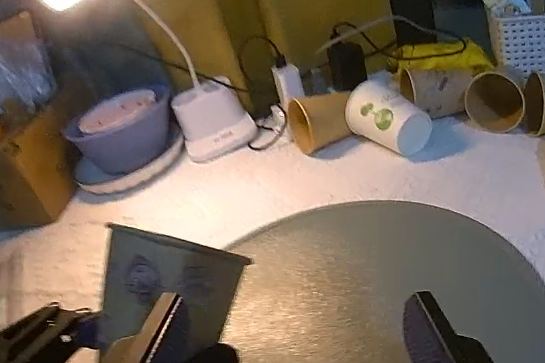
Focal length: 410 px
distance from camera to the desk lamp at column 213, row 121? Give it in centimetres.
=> 57.4 cm
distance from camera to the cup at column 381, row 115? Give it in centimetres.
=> 43.9 cm
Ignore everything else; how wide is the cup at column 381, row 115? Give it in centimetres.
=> 6.0 cm
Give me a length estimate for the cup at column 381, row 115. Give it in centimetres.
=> 10.1 cm
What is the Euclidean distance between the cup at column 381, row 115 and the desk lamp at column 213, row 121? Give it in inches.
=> 9.8 in
